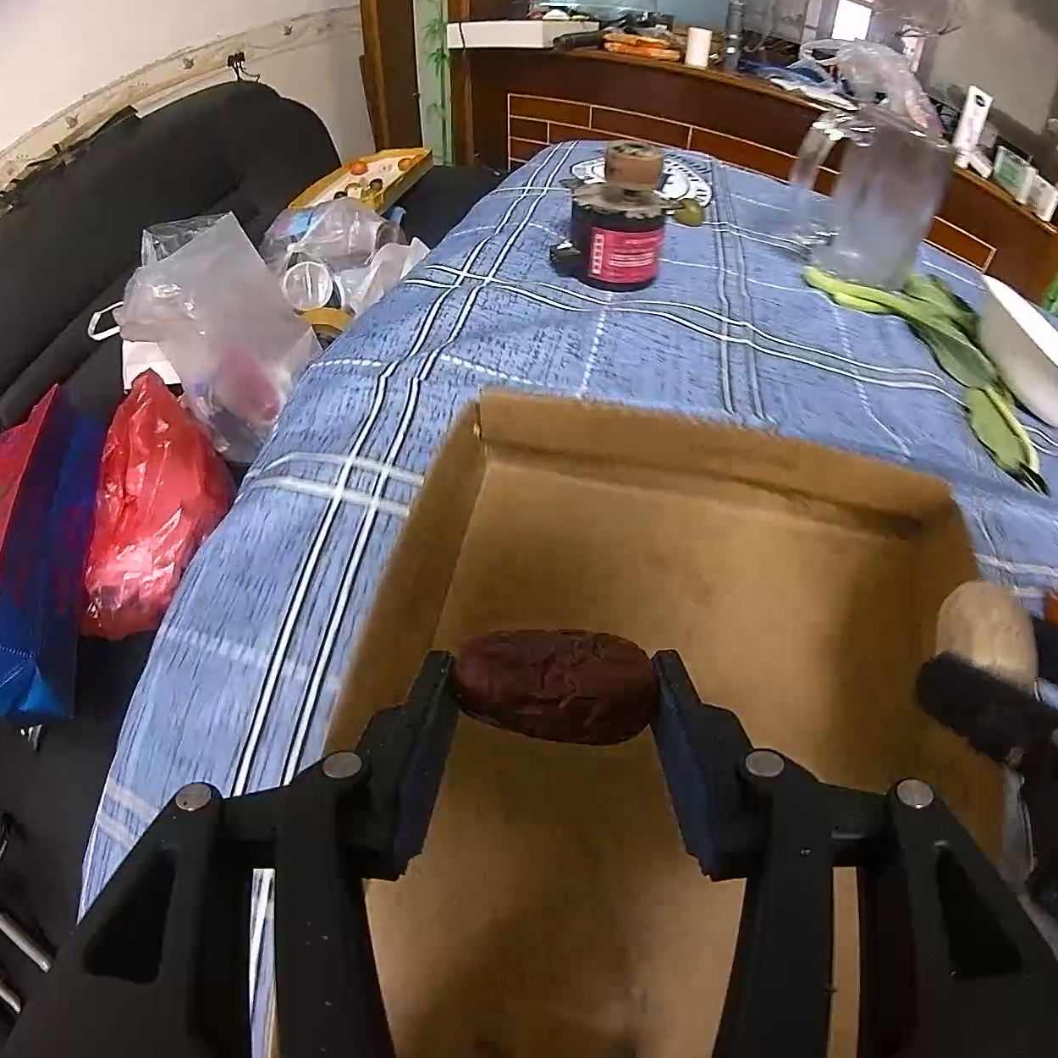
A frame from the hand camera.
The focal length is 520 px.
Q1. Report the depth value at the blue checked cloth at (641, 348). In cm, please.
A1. Approximately 25.2 centimetres.

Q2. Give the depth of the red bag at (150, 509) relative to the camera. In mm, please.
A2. It's about 401 millimetres away.

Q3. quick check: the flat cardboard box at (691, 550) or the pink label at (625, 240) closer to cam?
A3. The closer one is the flat cardboard box.

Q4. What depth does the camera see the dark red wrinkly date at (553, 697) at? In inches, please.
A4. Estimated at 4.0 inches.

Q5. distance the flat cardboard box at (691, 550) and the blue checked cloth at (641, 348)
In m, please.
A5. Somewhere around 0.117 metres.

